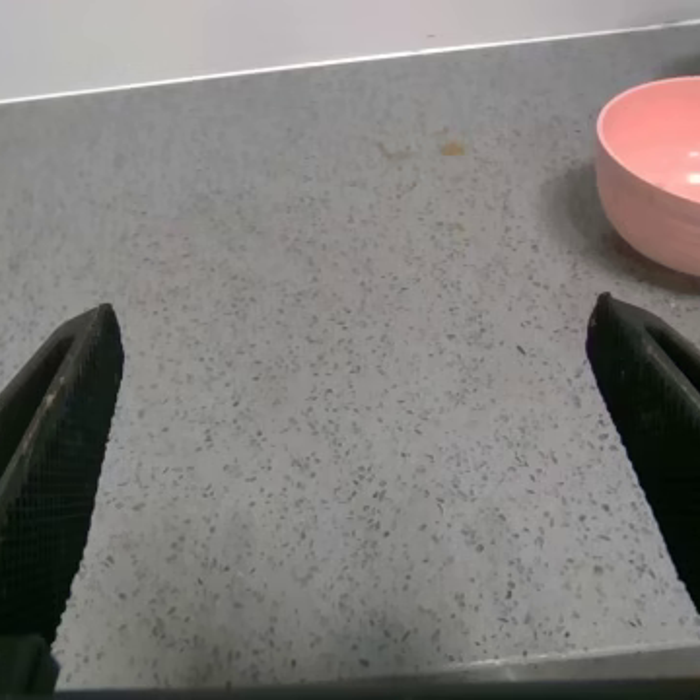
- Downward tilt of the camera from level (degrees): 47 degrees
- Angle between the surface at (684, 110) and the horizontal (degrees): 67 degrees
